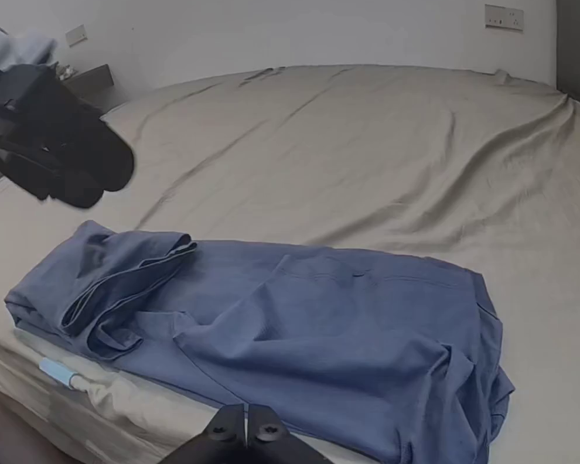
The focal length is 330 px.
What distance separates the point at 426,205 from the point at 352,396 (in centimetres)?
26.5

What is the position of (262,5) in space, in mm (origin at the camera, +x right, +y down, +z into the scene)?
(-92, -1005, 1263)

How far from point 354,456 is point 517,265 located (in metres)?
0.246

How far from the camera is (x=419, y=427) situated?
15.7 cm

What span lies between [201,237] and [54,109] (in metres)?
0.239

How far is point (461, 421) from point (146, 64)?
1.923m

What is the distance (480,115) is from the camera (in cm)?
67.4

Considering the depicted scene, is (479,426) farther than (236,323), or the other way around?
(236,323)

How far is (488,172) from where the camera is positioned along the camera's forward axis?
440 millimetres

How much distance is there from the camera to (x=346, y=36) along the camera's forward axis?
4.161ft

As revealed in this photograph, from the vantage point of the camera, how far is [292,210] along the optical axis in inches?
16.02

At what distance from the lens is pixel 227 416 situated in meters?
0.090

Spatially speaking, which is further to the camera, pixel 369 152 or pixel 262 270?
pixel 369 152

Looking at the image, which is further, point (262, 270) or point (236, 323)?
point (262, 270)

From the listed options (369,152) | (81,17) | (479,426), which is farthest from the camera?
(81,17)

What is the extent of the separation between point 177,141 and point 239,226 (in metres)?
0.427

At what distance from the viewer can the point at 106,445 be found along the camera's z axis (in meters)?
0.314

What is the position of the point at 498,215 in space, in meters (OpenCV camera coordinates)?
(0.252, -0.025, 0.356)

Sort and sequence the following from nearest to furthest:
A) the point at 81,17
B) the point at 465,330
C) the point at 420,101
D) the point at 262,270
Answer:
the point at 465,330 → the point at 262,270 → the point at 420,101 → the point at 81,17

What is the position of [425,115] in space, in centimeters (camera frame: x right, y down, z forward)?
(30.1, -25.8, 67.7)

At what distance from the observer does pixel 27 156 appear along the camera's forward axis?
0.549ft

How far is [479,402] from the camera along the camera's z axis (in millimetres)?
162

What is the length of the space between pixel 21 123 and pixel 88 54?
200.6cm
